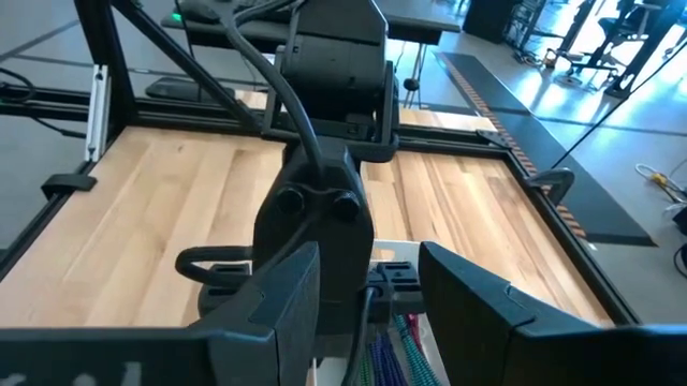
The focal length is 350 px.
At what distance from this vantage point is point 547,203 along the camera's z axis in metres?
0.59

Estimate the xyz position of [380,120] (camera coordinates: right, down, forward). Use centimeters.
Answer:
(2.5, -4.8, 22.0)

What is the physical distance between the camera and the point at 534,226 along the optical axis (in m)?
0.56

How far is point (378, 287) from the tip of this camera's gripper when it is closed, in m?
0.17

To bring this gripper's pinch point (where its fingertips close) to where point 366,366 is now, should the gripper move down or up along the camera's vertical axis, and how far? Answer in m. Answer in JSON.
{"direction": "down", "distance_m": 0.144}

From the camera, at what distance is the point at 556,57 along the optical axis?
161.85 inches

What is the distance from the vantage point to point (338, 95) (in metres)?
0.22

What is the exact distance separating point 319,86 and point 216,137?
0.46 metres

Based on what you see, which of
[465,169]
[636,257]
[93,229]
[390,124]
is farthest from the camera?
[636,257]

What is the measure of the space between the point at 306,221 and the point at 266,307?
0.356ft

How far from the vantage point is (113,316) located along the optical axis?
357 mm

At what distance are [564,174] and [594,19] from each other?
4567 millimetres

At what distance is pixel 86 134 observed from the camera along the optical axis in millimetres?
545

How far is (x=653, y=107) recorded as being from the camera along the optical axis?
3502 millimetres

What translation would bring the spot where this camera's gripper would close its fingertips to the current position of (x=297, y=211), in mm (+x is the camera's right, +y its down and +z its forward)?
(-32, -10, 61)

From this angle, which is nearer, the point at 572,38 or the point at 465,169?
the point at 465,169

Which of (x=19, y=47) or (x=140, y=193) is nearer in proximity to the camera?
(x=140, y=193)

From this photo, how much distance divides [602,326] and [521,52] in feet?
15.05

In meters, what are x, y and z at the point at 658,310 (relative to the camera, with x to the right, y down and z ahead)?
(1.439, 0.522, 1.554)

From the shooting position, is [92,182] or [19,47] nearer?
[92,182]

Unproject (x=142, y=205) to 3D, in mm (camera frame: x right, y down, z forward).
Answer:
(-276, 14, 476)

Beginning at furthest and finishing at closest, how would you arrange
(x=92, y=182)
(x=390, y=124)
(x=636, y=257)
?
(x=636, y=257) > (x=92, y=182) > (x=390, y=124)

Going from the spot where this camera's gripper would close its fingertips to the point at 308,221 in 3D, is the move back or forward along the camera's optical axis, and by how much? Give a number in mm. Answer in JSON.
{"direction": "forward", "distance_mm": 63}

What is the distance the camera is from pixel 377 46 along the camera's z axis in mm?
223

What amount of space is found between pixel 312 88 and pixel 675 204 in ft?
9.79

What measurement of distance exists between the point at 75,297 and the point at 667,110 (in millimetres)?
4872

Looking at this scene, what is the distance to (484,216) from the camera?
0.57 metres
